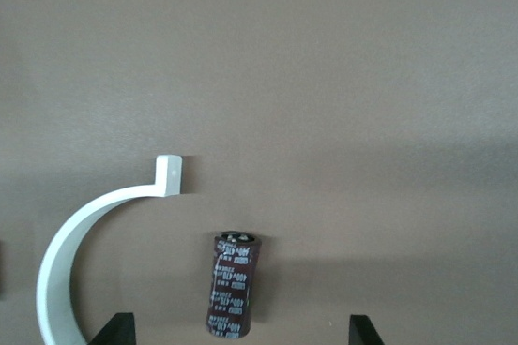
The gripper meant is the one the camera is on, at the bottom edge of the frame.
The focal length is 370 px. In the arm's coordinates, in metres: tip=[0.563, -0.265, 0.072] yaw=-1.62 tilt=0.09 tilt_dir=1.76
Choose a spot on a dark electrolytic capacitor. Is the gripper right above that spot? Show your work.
Dark electrolytic capacitor: at (234, 284)
Spot straight below the gripper: (259, 276)
Offset right in the image ≈ -0.012 m
Offset up in the image ≈ 0.004 m
Image right, in the arm's axes = (cos(yaw), sin(yaw)) = (cos(-1.62), sin(-1.62)) = (-0.049, -0.999)
Image up, in the arm's axes = (-sin(yaw), cos(yaw)) = (0.999, -0.049)
Move = offset right × image right + offset up × image up = -0.012 × (-0.049, -0.999) + 0.004 × (0.999, -0.049) = (0.005, 0.012) m
Goal = tip + move = (0.563, -0.265) + (0.005, 0.012) = (0.568, -0.253) m
Length of the move = √(0.005² + 0.012²) = 0.013 m
Lined up (within 0.02 m)? 0.013 < 0.02, so yes
